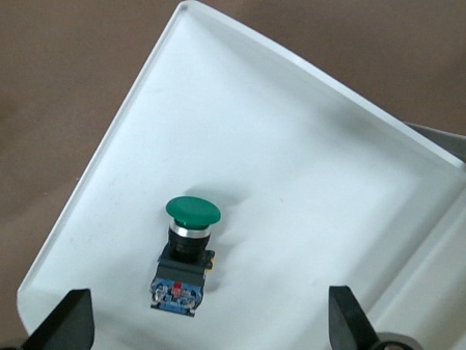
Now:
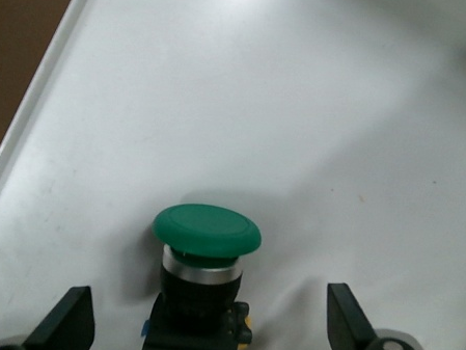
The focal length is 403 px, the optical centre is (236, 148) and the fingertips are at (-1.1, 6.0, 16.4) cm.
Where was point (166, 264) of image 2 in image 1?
[171, 226]
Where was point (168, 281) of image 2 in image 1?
[171, 235]
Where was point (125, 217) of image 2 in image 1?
[151, 197]
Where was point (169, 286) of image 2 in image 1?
[172, 237]
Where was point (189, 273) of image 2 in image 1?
[182, 232]
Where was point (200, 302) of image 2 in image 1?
[187, 246]
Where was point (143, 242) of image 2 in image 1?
[161, 214]
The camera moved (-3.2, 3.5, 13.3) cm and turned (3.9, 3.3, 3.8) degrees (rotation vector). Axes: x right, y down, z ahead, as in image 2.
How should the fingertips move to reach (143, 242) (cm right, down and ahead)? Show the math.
Same point in image 1: (161, 214)
Lens distortion: small
With the camera's turn undone = (161, 214) rotated by (-3.9, -3.3, -3.8) degrees = (141, 249)
Parallax in y = 249 - 242 = 7 px, too small to triangulate
Depth ~ 18.3 cm
Right of the camera = (x - centre x) * depth / focal length = (143 - 236) * 18.3 / 403 = -4.2 cm
Down from the camera = (y - centre y) * depth / focal length = (242 - 148) * 18.3 / 403 = 4.3 cm
From the fingertips = (right, down, depth) - fingertips = (-4.2, 4.3, 18.3) - (-1.1, 6.0, 16.4) = (-3.1, -1.7, 1.9) cm
Between the fingers? no
